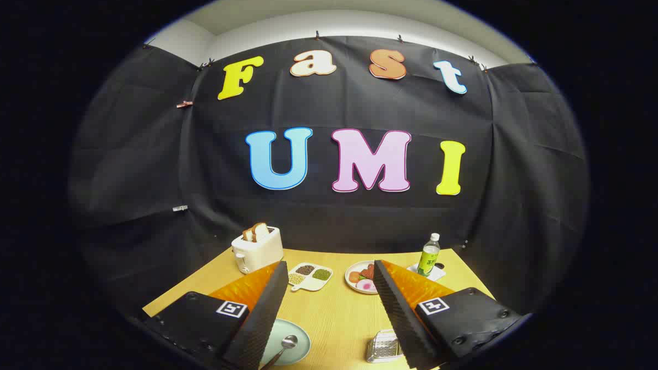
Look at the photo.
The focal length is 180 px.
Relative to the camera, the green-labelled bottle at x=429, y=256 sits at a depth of 495mm.
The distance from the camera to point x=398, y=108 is 738mm.
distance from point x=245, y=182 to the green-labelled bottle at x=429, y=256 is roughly 905mm
